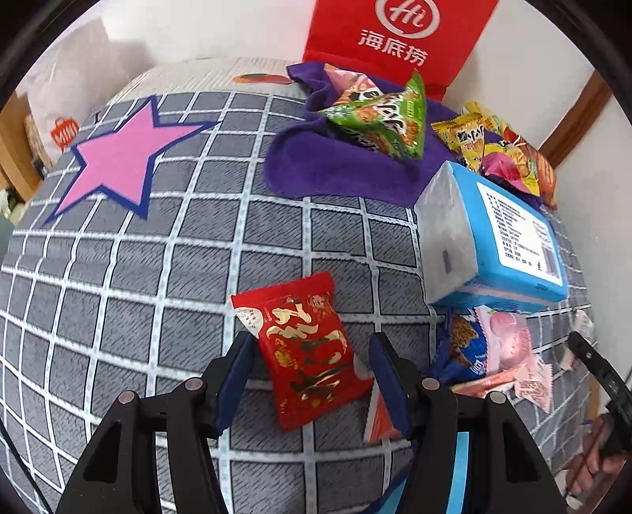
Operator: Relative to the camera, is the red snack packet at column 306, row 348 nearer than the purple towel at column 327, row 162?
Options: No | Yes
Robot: Yes
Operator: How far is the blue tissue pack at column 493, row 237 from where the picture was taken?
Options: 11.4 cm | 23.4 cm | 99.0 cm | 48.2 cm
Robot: 11.4 cm
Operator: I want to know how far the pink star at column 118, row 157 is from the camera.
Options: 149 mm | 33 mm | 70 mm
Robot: 149 mm
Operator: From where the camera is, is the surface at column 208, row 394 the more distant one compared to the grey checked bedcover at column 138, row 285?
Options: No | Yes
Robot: No
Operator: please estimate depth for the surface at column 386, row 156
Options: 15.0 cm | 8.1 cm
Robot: 15.0 cm
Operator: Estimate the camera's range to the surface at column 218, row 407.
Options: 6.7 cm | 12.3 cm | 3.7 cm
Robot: 6.7 cm
